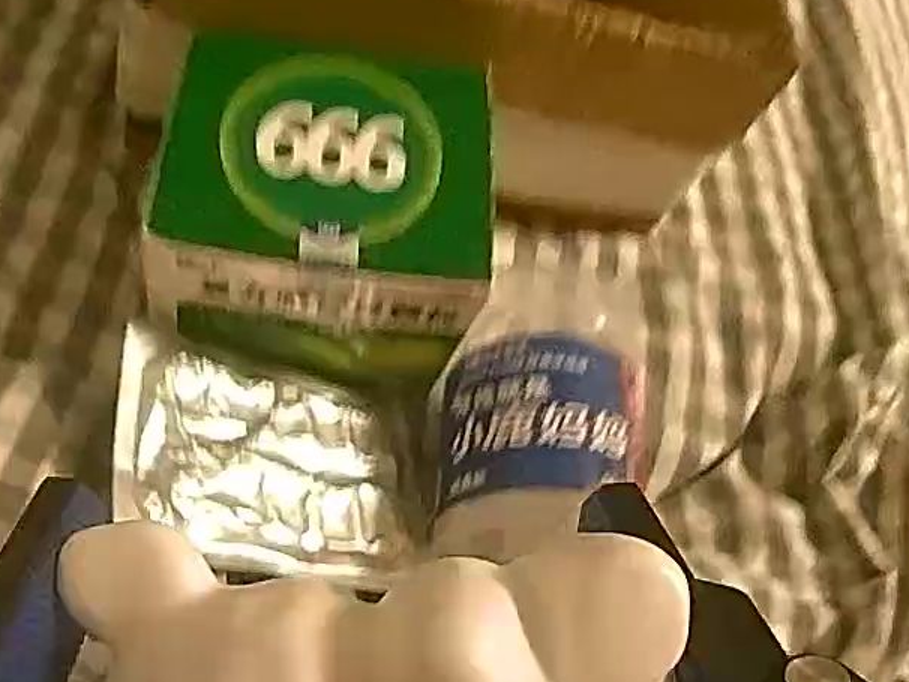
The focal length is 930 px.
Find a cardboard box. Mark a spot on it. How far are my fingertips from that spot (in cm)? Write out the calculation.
Where the fingertips would meet: pixel (335, 503), depth ~ 13.1 cm
Cardboard box: pixel (318, 192), depth ~ 24.0 cm
Ahead = object depth - fingertip depth = 24.0 - 13.1 = 10.9 cm
Right of the fingertips ~ -0.5 cm
Down from the fingertips ~ -5.3 cm
Total distance = sqrt(ahead**2 + right**2 + down**2) = sqrt(10.9**2 + (-0.5)**2 + (-5.3)**2) = 12.1 cm
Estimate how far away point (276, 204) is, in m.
0.237
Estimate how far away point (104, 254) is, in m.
0.298
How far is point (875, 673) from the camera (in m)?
0.241
